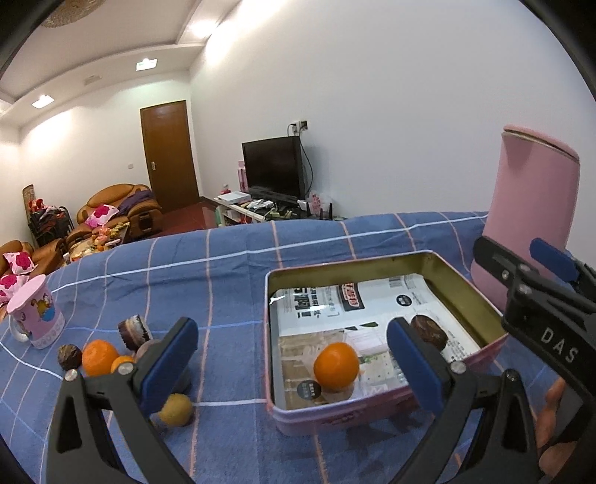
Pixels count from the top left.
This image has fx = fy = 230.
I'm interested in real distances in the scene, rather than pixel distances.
From the point at x=329, y=242 to the point at x=203, y=413 it is 23.2 cm.
From the camera's viewpoint, the closer of the point at x=329, y=242 and the point at x=220, y=386 is the point at x=220, y=386.
The estimated depth of the point at x=162, y=230 from the camera is 301.6 cm.
